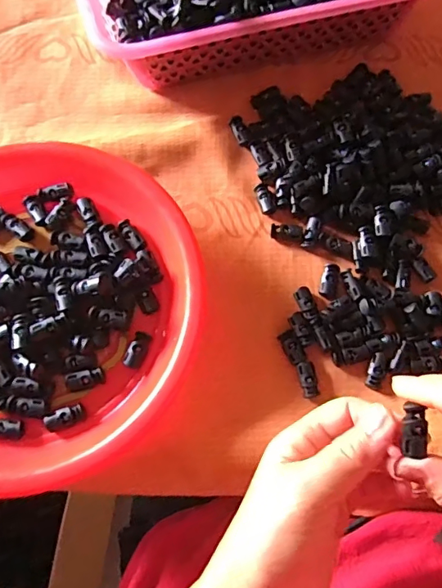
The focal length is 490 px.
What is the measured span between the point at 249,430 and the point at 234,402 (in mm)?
23

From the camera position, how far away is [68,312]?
0.36m

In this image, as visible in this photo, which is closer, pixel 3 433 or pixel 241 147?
pixel 3 433

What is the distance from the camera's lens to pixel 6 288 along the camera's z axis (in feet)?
1.23

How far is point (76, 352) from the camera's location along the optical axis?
362 millimetres

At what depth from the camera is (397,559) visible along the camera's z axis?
1.043ft

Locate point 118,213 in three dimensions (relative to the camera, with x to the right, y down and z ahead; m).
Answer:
(-0.082, -0.065, 0.400)

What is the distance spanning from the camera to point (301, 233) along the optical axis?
1.328 ft

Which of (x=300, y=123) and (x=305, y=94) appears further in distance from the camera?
(x=305, y=94)

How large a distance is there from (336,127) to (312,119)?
0.084 feet

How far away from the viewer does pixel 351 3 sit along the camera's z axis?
39.7cm

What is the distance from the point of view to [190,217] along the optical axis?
422 mm

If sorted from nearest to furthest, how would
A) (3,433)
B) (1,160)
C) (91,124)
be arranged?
(3,433) → (1,160) → (91,124)

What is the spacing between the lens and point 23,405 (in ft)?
1.18

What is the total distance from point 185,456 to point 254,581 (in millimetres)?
134

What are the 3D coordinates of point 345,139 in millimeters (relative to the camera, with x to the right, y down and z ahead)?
(106, -131, 410)

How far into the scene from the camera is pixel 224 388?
0.37 meters

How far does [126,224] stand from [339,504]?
0.26 metres

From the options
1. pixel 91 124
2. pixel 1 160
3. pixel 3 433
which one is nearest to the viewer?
pixel 3 433

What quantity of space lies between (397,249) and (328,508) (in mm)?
225

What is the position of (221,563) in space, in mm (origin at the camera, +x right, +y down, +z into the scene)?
(1, 132, 242)

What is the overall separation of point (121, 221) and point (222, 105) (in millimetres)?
156

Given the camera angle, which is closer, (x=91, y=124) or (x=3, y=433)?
(x=3, y=433)
